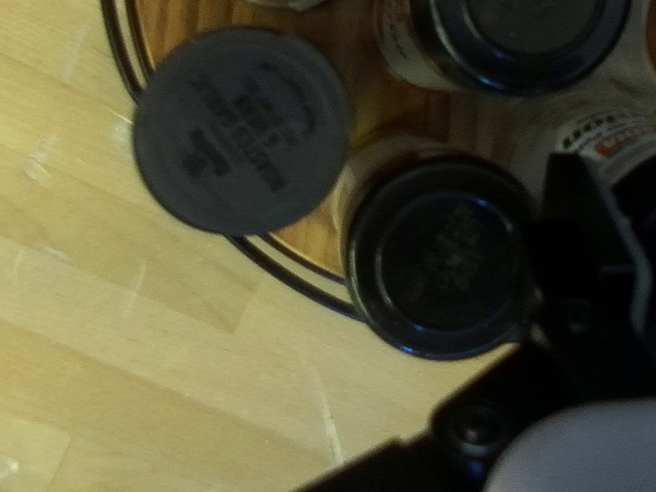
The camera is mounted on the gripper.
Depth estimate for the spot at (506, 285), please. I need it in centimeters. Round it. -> 20 cm
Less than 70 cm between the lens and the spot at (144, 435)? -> yep
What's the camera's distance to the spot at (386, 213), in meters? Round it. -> 0.20 m
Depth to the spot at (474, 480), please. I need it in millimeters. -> 100 mm
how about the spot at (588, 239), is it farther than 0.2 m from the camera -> nope
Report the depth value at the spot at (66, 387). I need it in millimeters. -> 313 mm
